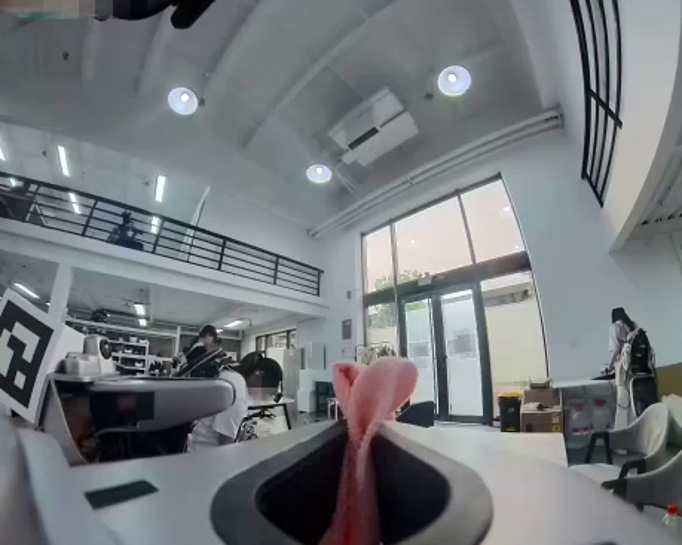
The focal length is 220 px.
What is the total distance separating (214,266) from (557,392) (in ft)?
20.201

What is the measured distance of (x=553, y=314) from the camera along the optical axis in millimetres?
2380

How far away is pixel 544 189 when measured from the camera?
289.0 centimetres

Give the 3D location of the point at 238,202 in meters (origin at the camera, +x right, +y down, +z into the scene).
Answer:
(-2.477, -1.737, 5.264)

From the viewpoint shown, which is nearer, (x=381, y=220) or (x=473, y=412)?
(x=473, y=412)

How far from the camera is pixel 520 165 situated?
329.5 cm

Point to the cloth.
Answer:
(361, 474)

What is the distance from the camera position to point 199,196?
536.8 centimetres

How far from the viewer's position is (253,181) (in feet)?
18.190

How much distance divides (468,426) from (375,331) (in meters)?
2.674

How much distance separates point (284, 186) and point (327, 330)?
4.010 meters

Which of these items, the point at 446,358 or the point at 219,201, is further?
the point at 219,201

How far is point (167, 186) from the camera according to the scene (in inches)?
202.88

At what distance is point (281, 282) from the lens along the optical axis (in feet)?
17.658

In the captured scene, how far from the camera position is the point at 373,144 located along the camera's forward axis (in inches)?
169.17

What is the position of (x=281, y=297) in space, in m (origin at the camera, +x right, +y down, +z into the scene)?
(-1.337, 0.548, 4.962)

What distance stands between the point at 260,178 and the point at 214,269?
2.881 meters

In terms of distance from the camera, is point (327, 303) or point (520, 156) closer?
point (520, 156)
